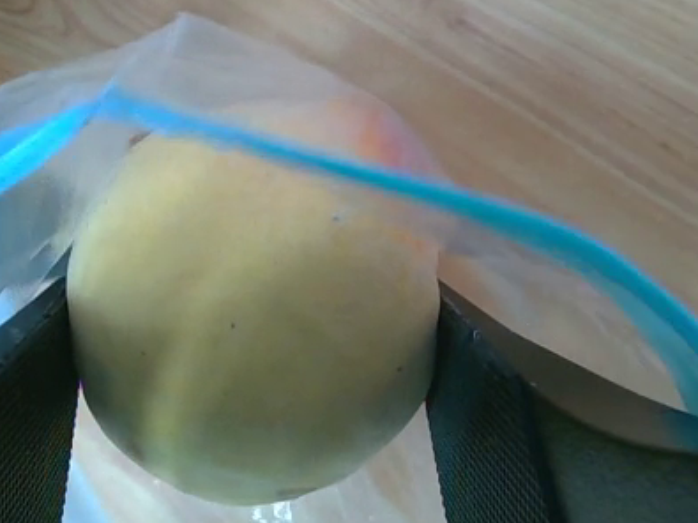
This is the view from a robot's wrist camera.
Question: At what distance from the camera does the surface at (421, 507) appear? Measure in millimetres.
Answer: about 196 mm

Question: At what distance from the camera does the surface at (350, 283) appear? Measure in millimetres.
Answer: about 116 mm

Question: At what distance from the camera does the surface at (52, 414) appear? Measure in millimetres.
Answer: about 115 mm

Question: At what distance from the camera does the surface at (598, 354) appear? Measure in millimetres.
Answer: about 168 mm

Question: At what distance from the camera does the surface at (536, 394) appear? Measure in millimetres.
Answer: about 92 mm

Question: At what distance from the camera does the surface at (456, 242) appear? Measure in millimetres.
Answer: about 171 mm

